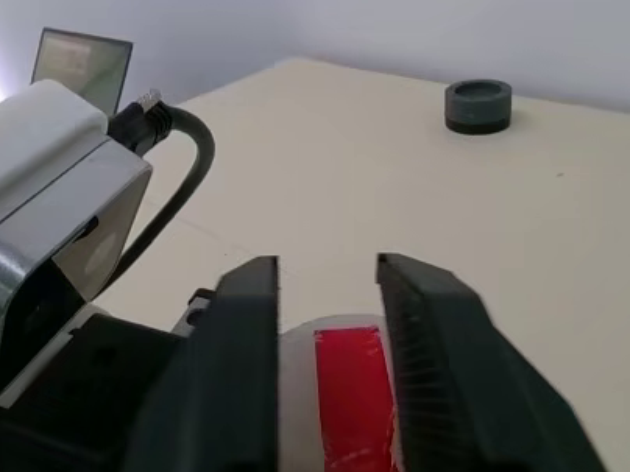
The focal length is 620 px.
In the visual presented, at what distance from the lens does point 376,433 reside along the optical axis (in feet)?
0.326

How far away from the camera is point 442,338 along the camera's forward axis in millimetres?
74

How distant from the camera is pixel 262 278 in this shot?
82 mm

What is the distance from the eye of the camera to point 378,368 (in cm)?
10.7

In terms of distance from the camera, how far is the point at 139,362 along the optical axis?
0.140 meters

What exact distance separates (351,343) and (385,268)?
0.67 inches

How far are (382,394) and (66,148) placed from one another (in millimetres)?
69

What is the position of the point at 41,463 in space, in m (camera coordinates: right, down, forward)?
(-0.057, 0.048, 0.126)

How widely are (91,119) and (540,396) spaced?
85mm

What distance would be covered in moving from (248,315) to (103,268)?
3.02 inches

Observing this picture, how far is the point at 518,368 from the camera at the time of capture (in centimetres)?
7.1

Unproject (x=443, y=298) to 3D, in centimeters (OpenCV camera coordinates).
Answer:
(1.6, 0.8, 8.1)

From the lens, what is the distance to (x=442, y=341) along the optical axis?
0.240 feet

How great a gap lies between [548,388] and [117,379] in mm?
98

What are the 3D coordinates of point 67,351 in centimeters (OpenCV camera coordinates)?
(-5.8, 2.7, 14.0)

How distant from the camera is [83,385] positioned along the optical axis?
134mm

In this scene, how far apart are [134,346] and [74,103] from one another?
0.203 feet

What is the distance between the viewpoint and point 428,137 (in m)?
0.604
